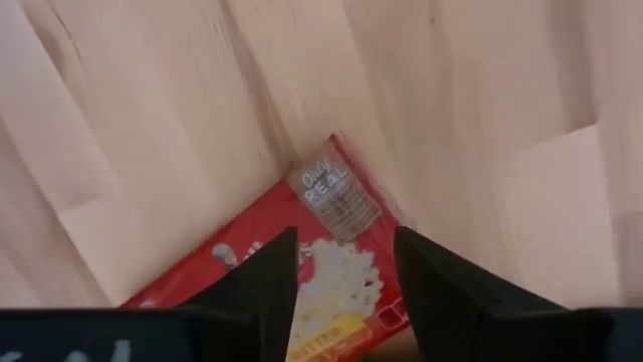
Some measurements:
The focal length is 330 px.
Prompt: Question for the scene: gripper goes 2.8 in ahead in its facing direction — is the single bag seen at 322,250 still beyond it?
(A) Yes (B) No
Response: B

Prompt: In which direction and by how much should the end effector translate sideways to align with the single bag seen at 322,250, in inches?
Response: 0.4 in left

Prompt: End effector frame, image vertical: up or down toward the single bag seen at 322,250?
(A) up (B) down
Response: B

